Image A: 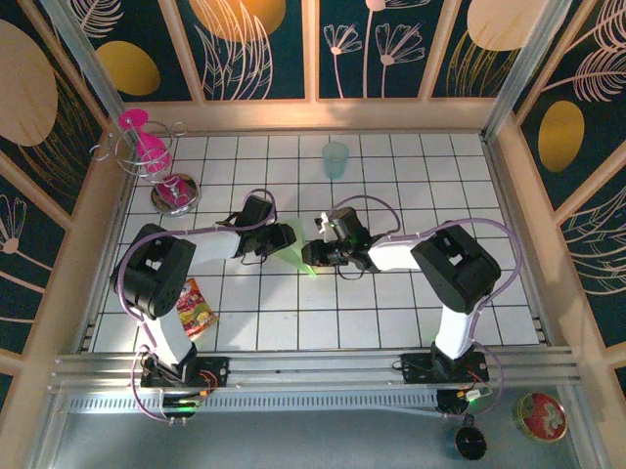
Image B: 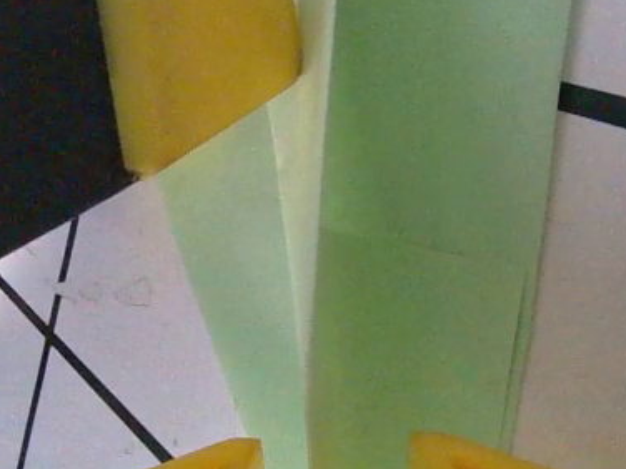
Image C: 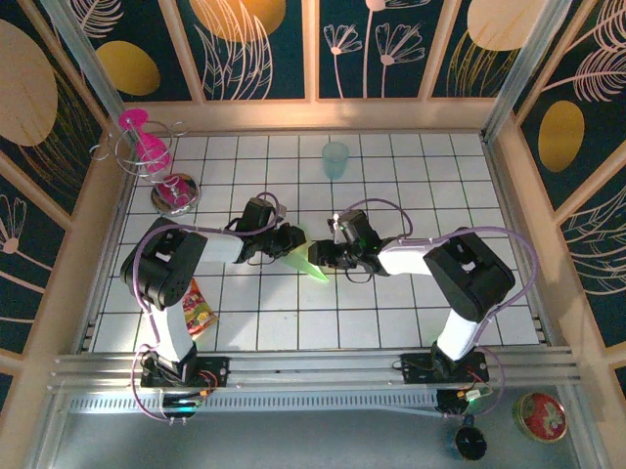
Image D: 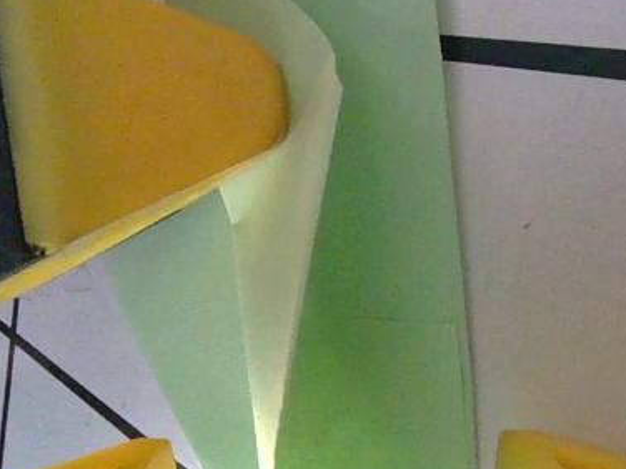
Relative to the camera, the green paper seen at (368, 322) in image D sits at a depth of 116 mm.
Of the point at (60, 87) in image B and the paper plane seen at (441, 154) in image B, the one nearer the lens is the point at (60, 87) in image B.
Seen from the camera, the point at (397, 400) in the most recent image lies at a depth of 112 mm.
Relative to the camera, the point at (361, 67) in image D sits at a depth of 116 mm.
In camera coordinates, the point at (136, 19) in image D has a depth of 82 mm.
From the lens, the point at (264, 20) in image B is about 93 mm away.
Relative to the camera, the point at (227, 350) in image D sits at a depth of 141 mm.
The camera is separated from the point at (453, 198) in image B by 104 mm.
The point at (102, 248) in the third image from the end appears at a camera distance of 173 mm.
